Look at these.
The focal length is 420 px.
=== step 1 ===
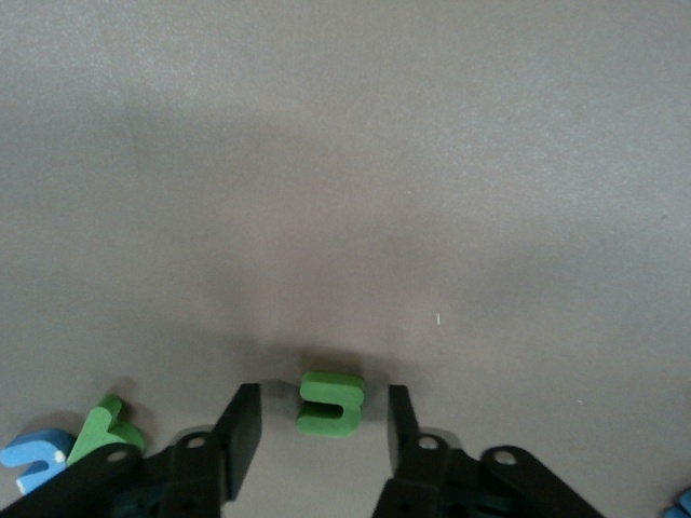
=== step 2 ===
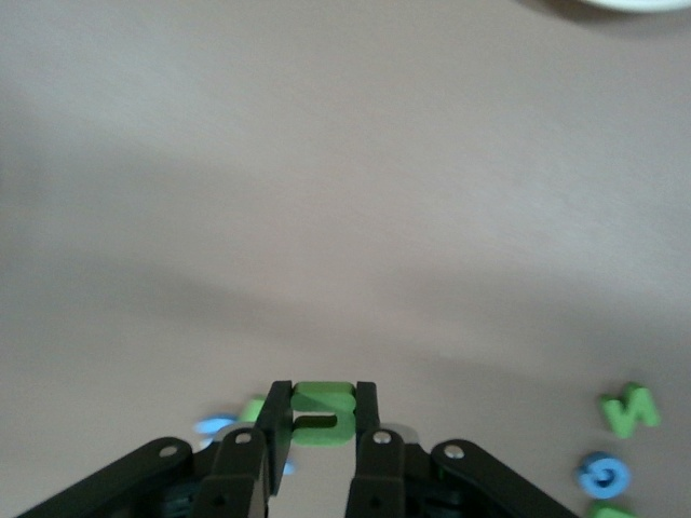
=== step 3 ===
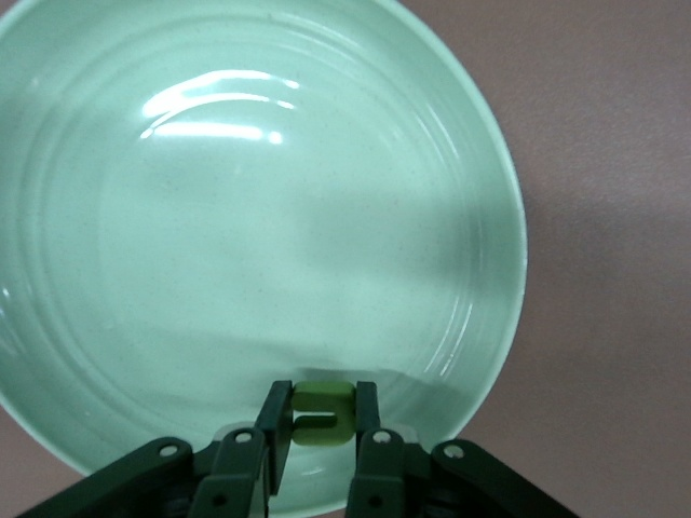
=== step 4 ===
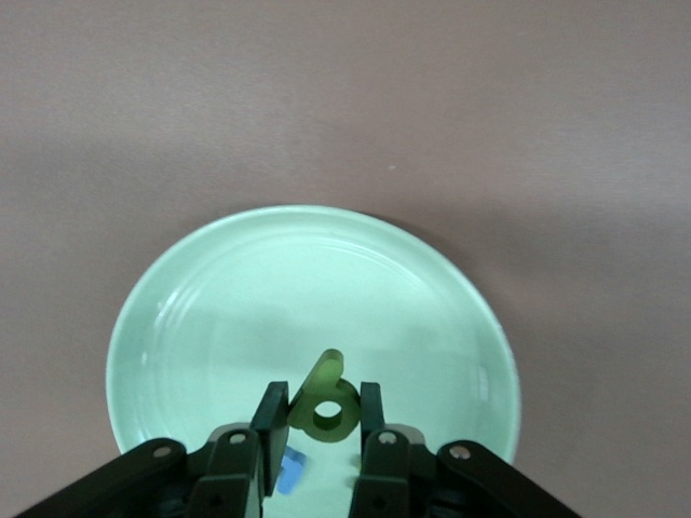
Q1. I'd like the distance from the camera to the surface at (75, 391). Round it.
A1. 24 centimetres

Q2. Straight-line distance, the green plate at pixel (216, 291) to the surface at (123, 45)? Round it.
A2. 13 centimetres

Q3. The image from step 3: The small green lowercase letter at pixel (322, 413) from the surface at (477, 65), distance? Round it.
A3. 14 centimetres

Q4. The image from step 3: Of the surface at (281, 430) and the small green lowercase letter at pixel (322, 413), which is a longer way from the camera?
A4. The small green lowercase letter at pixel (322, 413)

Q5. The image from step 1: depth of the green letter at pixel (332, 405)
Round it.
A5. 16 centimetres

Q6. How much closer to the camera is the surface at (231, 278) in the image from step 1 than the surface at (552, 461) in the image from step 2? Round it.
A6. 15 centimetres

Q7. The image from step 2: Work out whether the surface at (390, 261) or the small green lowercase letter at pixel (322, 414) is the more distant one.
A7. The surface at (390, 261)

